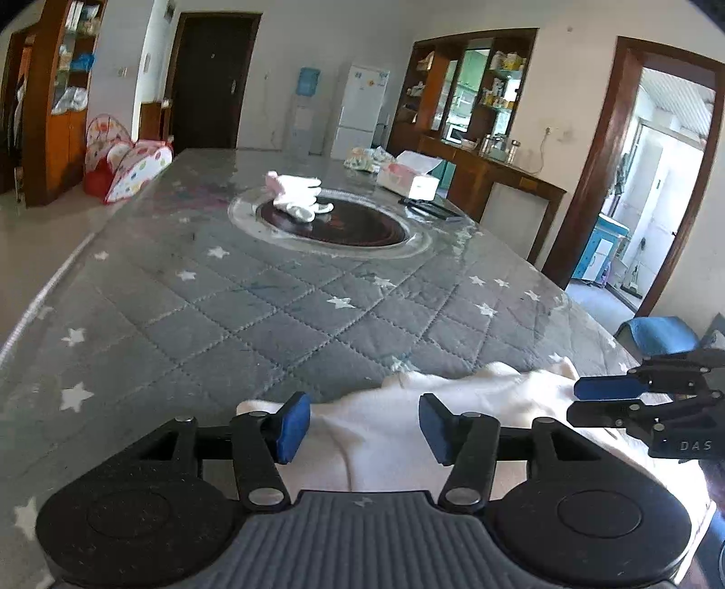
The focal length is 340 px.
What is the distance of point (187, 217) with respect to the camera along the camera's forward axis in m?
0.396

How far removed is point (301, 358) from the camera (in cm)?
23.3

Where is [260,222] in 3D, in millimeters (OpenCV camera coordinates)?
(-141, -130, 427)

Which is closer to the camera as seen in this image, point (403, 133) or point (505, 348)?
point (505, 348)

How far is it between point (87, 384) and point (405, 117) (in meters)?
4.598

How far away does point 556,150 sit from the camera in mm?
1849

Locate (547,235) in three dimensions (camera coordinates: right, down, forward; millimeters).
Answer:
(1263, -570, 2037)

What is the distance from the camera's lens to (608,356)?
34.2cm

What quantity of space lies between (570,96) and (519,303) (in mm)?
2308

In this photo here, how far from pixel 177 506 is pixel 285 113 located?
445.7cm

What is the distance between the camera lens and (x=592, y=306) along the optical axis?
2.359m

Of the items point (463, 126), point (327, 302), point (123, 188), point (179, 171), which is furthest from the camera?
point (463, 126)

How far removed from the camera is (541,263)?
211.7 cm

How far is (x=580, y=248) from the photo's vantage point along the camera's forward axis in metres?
2.007

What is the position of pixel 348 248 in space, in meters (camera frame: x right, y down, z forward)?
(-0.020, -0.085, 0.409)

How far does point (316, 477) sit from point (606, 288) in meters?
3.839

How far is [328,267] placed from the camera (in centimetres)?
35.6

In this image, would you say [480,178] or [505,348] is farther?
[480,178]

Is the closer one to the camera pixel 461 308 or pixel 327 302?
pixel 327 302

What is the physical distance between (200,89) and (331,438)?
4.594m

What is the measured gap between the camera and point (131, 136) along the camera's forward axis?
240.3 centimetres

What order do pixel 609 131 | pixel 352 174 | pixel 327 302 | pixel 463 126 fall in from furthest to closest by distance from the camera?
1. pixel 463 126
2. pixel 609 131
3. pixel 352 174
4. pixel 327 302

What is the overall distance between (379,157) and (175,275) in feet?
2.822
